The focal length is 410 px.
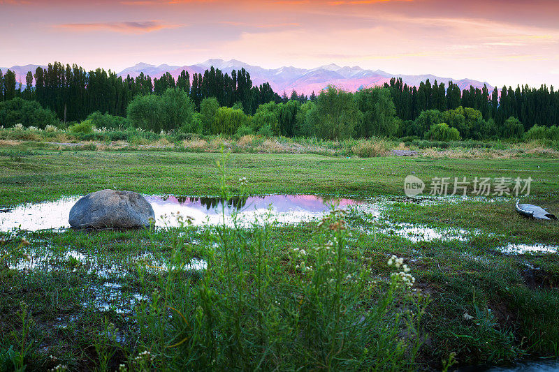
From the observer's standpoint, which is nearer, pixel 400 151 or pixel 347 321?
pixel 347 321

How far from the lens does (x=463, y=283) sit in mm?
4766

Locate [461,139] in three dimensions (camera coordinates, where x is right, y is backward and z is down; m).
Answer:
(29.54, -66.50, -7.60)

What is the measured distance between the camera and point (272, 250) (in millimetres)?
2779

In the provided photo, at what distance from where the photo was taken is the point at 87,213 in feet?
23.3

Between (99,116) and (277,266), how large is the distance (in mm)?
61468

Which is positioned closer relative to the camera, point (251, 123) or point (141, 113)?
point (141, 113)

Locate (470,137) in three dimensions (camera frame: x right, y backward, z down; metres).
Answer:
(33.28, -71.38, -8.52)

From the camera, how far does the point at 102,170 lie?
595 inches

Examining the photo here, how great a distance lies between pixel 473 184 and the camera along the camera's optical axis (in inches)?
577

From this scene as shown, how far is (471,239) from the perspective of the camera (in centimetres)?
688

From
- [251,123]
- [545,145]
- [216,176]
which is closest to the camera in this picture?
[216,176]

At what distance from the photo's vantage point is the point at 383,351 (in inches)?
110

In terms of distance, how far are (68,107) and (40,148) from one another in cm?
4976

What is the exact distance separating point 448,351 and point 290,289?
2.21m

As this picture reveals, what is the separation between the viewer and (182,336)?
2494 mm

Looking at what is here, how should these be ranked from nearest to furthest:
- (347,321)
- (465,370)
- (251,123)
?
(347,321) → (465,370) → (251,123)

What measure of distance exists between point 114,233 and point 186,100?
46639 millimetres

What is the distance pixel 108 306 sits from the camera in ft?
13.0

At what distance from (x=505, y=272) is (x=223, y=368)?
427cm

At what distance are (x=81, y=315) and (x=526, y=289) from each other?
4789mm

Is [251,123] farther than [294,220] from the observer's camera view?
Yes

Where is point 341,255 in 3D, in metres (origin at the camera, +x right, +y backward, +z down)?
(0.35, -2.34, 0.39)
